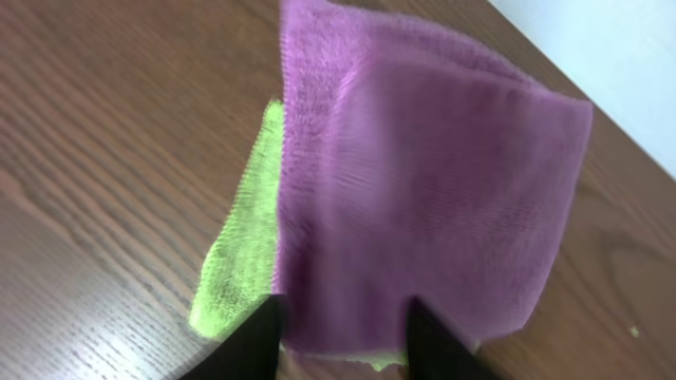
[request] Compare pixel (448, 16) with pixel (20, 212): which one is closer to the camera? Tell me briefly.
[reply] The nearer one is pixel (20, 212).
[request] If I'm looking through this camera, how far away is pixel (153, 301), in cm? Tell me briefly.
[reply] The depth is 21.6 centimetres.
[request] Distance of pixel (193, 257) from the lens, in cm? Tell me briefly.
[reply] Pixel (193, 257) sits about 22.4 centimetres away.
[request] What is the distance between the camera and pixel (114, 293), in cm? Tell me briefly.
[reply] Close to 21.2 centimetres.
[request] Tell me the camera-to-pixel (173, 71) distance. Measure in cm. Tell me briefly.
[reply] 23.5 centimetres or so.
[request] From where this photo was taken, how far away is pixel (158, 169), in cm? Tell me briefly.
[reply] 22.6 centimetres from the camera.
